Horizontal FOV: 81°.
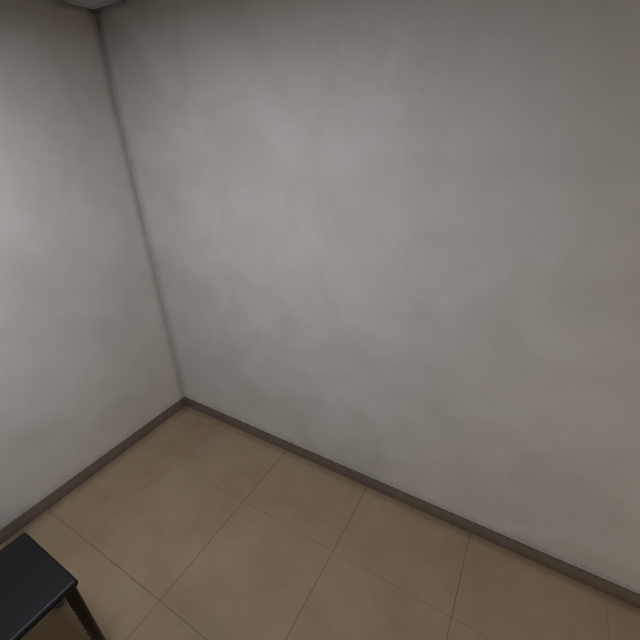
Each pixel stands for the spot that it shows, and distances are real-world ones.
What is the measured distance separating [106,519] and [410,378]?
1884 mm

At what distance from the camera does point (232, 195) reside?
6.203 feet

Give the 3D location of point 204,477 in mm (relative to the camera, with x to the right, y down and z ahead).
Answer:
(-732, 998, 2358)

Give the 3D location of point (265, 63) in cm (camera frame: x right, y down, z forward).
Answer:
(-22.3, -105.1, 152.5)

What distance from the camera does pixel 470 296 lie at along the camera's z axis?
1494 millimetres

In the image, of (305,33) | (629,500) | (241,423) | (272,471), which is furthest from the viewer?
(241,423)

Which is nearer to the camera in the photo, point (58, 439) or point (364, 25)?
point (364, 25)

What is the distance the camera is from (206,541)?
199.0 centimetres

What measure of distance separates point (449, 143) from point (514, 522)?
1.781 m

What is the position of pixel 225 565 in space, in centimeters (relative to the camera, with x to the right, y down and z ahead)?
(-47.7, 123.9, 187.8)

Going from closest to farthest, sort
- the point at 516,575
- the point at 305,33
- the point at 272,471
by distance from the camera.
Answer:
the point at 305,33 < the point at 516,575 < the point at 272,471

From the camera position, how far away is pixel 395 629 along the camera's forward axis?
1.625 metres

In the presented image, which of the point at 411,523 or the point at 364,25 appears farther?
the point at 411,523

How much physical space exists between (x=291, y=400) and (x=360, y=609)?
1089 millimetres

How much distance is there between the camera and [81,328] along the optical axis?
2.136 meters

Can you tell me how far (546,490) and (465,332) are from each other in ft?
2.733

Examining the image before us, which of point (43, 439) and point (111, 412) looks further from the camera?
point (111, 412)

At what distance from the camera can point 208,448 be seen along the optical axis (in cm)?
257.3

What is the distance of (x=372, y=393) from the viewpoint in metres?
1.961

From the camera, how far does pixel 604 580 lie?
1.708m

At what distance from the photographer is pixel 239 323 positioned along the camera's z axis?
7.436 feet

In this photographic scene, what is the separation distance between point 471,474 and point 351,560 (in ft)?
2.450

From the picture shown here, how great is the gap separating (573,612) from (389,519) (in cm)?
87.6
